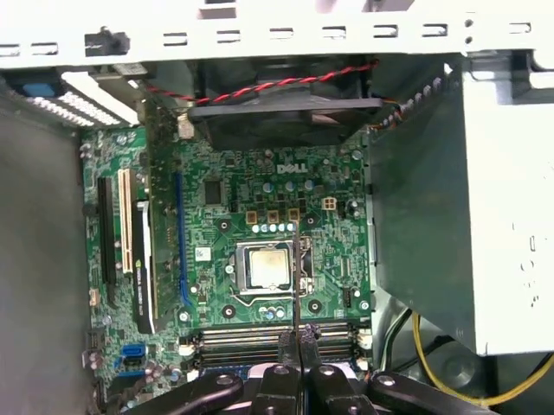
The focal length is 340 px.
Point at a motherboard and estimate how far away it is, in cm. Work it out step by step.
Position in the image: (206, 238)
Edges: (87, 255), (367, 253)
Size in pixels = sqrt((367 - 87)**2 + (255 - 253)**2) = 280 px
Real size ~ 24.4 cm
Distance from the camera = focal length * real size / size in pixels = 340 * 24.4 / 280 = 29.6 cm
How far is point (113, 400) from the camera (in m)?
0.258
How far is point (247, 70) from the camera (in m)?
0.154
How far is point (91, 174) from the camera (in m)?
0.296
